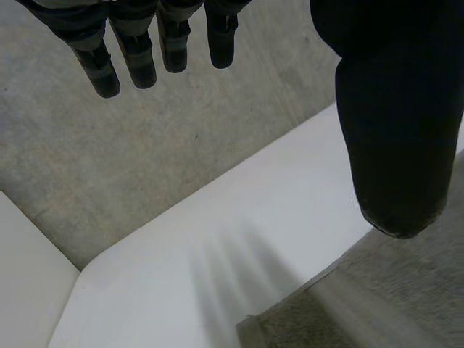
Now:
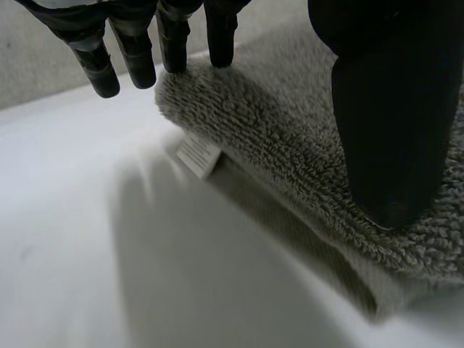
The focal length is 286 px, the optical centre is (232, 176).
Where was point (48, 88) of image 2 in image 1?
[226, 164]
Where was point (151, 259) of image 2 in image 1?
out of view
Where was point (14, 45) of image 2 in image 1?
[200, 135]
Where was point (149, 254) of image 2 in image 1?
out of view
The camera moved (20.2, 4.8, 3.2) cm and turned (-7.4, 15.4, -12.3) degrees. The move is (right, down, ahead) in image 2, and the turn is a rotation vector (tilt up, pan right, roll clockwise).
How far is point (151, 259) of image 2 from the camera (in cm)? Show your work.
In image 1: out of view, so can't triangulate
Estimated depth ~ 22.6 cm
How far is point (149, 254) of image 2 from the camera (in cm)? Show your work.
In image 1: out of view, so can't triangulate
Estimated depth ~ 22.9 cm
